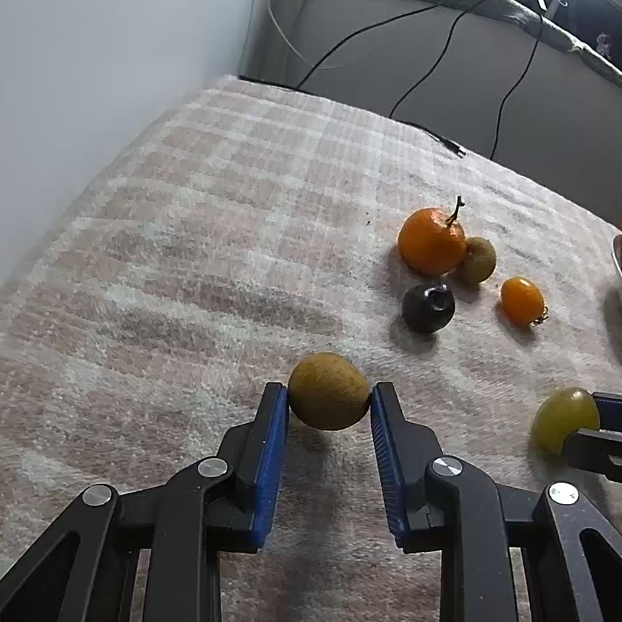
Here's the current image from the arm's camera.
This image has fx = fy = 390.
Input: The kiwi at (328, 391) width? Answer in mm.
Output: About 27 mm.
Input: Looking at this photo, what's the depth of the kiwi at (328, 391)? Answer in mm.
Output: About 116 mm.
